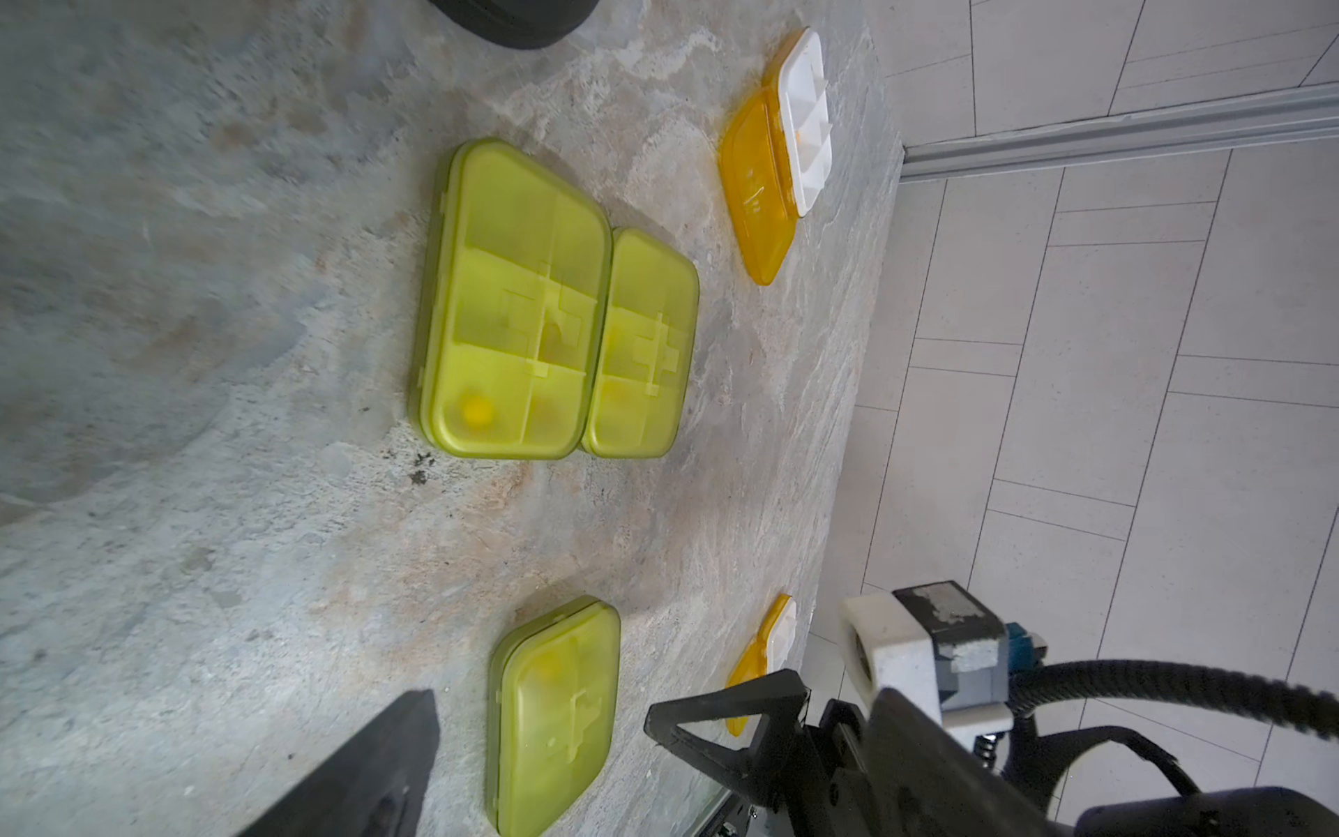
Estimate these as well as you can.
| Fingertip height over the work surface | 10.9 centimetres |
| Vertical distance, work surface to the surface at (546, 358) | 2.0 centimetres |
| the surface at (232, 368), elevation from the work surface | 0.0 centimetres |
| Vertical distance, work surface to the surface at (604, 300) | 2.0 centimetres |
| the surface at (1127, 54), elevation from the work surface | 18.1 centimetres |
